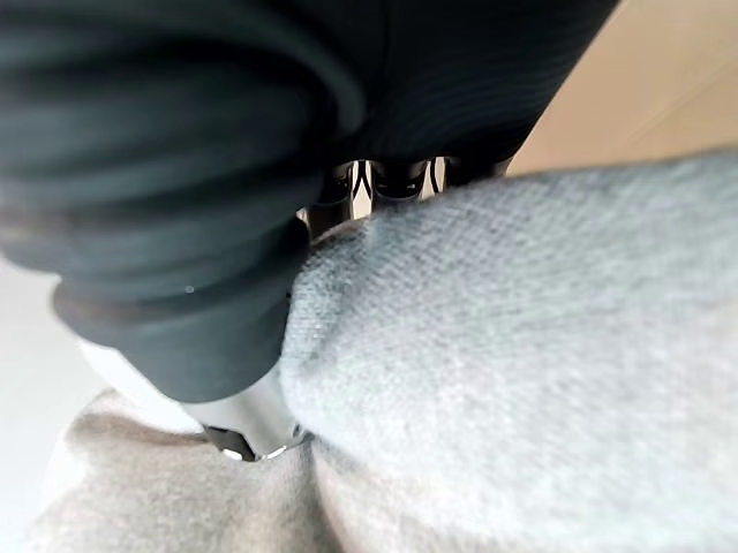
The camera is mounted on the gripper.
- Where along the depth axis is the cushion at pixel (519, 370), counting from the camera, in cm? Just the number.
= 5.8
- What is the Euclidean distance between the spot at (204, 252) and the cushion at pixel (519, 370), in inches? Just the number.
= 2.1
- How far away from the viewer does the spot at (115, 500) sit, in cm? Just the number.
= 9.8
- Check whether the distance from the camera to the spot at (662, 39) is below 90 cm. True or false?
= true
